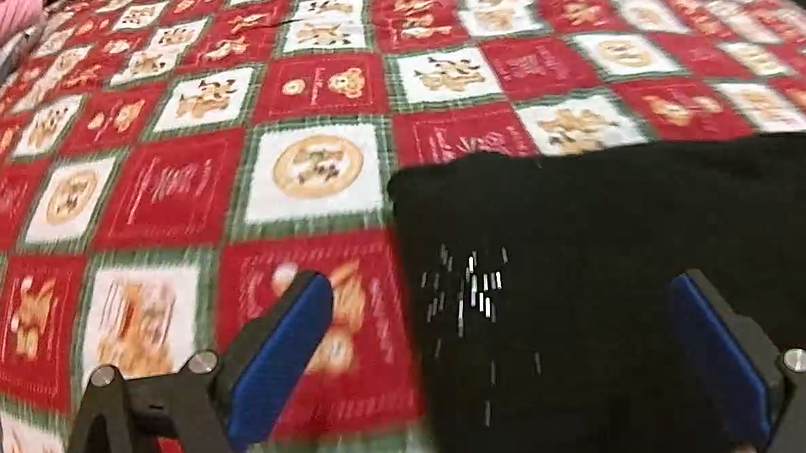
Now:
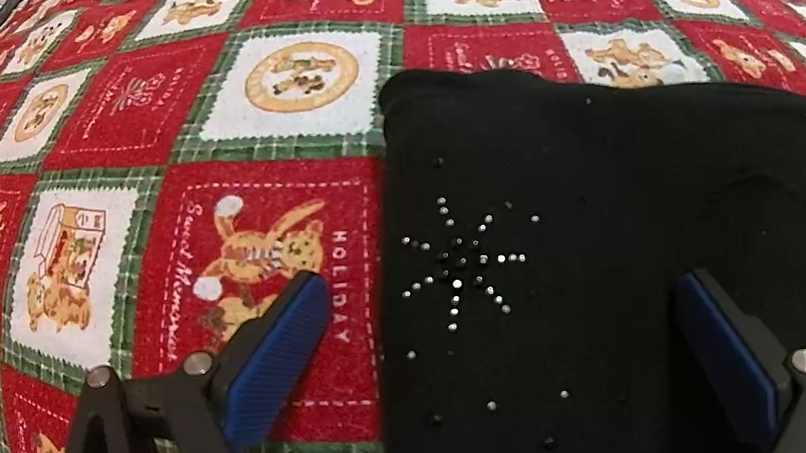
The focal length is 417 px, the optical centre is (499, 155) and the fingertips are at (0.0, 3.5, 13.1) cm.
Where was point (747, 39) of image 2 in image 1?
[675, 91]
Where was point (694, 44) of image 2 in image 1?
[628, 104]
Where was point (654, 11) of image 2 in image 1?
[593, 78]
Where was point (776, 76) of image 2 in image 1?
[701, 121]
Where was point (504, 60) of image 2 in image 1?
[475, 139]
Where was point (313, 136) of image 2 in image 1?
[339, 215]
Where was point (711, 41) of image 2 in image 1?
[643, 98]
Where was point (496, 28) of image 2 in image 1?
[465, 111]
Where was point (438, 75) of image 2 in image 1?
[433, 165]
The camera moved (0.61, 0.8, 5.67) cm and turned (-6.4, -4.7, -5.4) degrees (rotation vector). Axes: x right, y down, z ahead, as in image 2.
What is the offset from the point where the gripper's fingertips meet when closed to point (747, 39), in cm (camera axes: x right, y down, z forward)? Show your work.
Same point in image 1: (675, 91)
Lens distortion: too large to triangulate
Depth ≈ 24.4 cm
Right of the camera ≈ 17.2 cm
Down from the camera ≈ -8.0 cm
From the fingertips = (right, down, depth) − fingertips = (17.2, -8.0, 24.4) − (0.0, 3.5, 13.1) = (17.2, -11.5, 11.3) cm
Would the fingertips close on that exact spot? no
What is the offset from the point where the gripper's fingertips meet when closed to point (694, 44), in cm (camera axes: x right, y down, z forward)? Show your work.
Same point in image 1: (628, 104)
Lens distortion: too large to triangulate
Depth ≈ 23.0 cm
Right of the camera ≈ 12.0 cm
Down from the camera ≈ -6.8 cm
From the fingertips = (right, down, depth) − fingertips = (12.0, -6.8, 23.0) − (0.0, 3.5, 13.1) = (12.0, -10.3, 9.9) cm
Would the fingertips close on that exact spot? no
